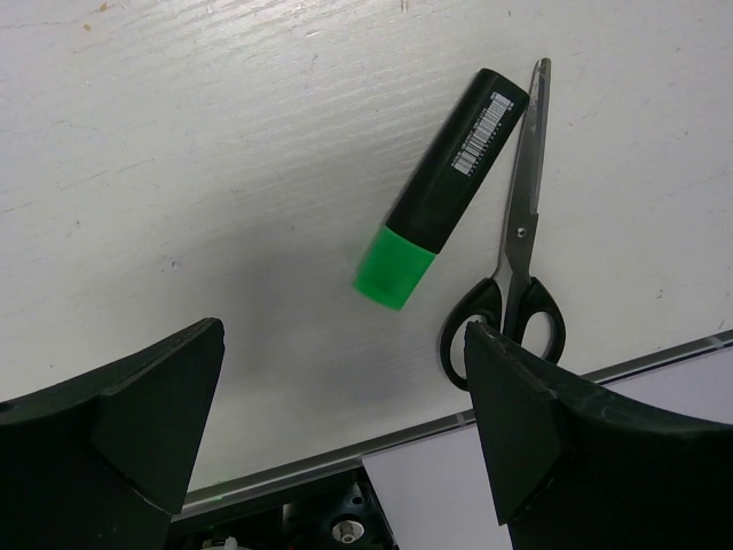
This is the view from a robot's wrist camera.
Prompt: The green-capped highlighter seen at x=456, y=163: how wide? Give it in cm.
Response: 2.5 centimetres

Prompt: How far does the camera sit from the green-capped highlighter seen at x=456, y=163?
A: 17.9 centimetres B: 25.4 centimetres
Response: A

Prompt: Measure longest side of the green-capped highlighter seen at x=456, y=163.
A: 29.1 centimetres B: 10.3 centimetres C: 17.3 centimetres
Response: B

